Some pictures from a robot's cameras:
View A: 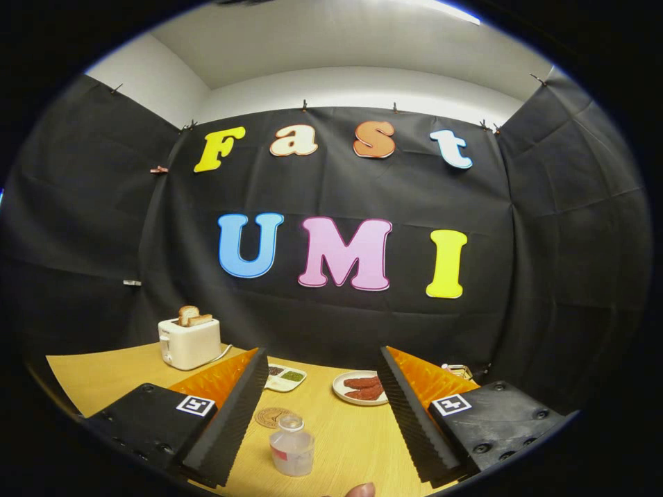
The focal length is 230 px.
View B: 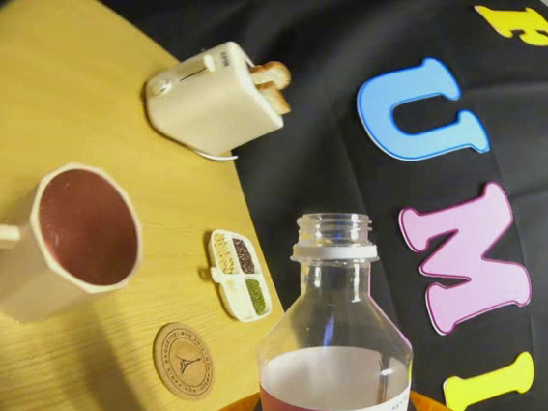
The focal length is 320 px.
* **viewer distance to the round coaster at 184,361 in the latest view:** 25.8 cm
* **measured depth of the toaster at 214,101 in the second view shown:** 42.3 cm
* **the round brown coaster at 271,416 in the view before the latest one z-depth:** 33.2 cm
